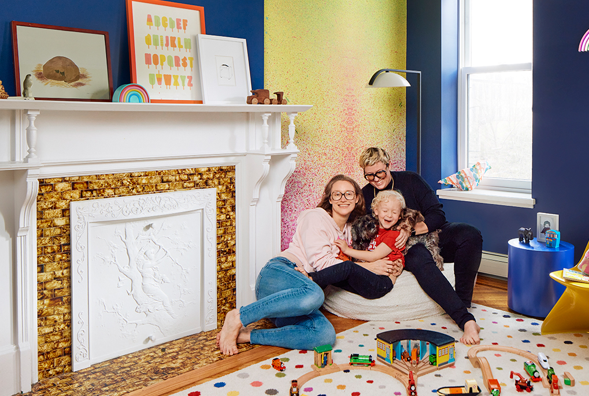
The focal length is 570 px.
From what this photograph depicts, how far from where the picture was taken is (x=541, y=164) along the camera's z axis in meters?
3.62

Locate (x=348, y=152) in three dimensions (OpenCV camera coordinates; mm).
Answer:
(394, -327, 4038)

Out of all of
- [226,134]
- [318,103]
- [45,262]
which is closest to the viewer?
[45,262]

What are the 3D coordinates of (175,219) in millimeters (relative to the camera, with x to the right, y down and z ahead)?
(-589, 103, 2905)

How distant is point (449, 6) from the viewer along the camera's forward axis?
164 inches

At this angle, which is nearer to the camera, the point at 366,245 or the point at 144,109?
the point at 144,109

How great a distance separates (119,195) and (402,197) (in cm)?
147

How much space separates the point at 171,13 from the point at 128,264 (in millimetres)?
1265

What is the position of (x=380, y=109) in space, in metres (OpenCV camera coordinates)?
(0.66, -0.68, 4.23)

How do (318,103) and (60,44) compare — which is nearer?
(60,44)

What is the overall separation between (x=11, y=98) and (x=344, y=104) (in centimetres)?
221

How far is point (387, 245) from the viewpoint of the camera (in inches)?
122

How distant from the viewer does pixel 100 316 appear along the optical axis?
105 inches

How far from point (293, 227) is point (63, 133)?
5.33ft

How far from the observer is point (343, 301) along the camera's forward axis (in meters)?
3.11

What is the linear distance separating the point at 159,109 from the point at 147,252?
2.25 feet

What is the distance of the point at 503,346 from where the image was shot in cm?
263

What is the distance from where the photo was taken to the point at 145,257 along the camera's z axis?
2.80 metres

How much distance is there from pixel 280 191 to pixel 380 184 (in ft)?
1.91

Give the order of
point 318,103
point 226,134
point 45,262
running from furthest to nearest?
point 318,103 → point 226,134 → point 45,262

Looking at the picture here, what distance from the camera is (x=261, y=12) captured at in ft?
11.0

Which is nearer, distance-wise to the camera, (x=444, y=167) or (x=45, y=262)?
(x=45, y=262)

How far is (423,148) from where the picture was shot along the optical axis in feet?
14.3
